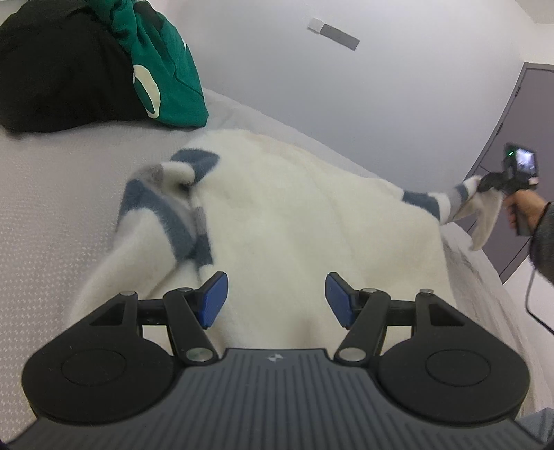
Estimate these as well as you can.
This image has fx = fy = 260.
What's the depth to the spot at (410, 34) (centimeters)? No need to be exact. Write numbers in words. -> One hundred twenty-six centimetres.
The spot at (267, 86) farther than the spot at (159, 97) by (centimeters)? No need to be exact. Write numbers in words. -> One hundred twenty-two centimetres.
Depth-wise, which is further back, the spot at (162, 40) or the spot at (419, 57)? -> The spot at (419, 57).
